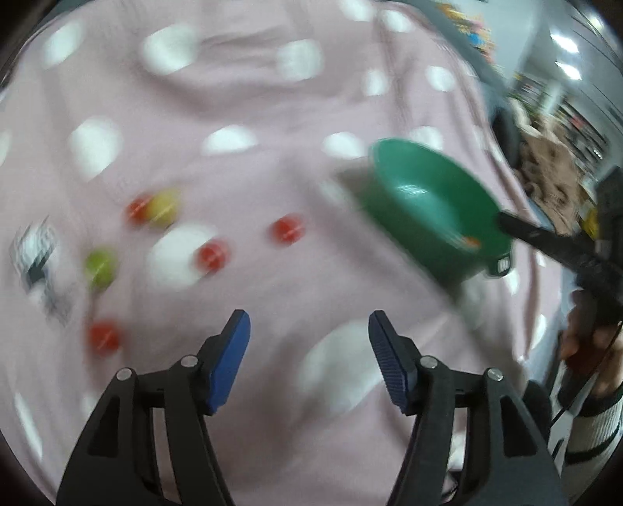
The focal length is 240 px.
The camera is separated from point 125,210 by 0.21 meters.
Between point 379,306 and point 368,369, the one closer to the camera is point 368,369.
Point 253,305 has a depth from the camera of 0.19 meters.
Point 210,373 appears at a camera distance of 0.07 meters.
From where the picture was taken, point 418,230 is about 0.19 meters away.
